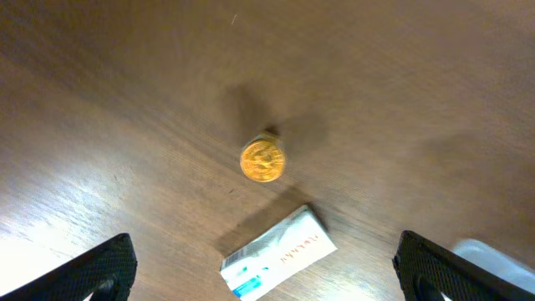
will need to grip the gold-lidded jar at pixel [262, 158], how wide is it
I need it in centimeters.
4.1 cm
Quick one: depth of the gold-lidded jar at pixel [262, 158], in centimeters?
24.6 cm
